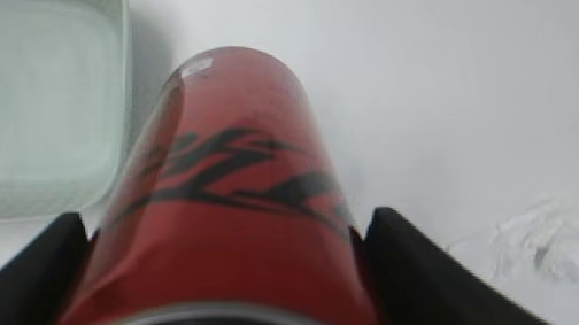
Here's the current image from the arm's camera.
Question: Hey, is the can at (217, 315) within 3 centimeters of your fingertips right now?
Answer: No

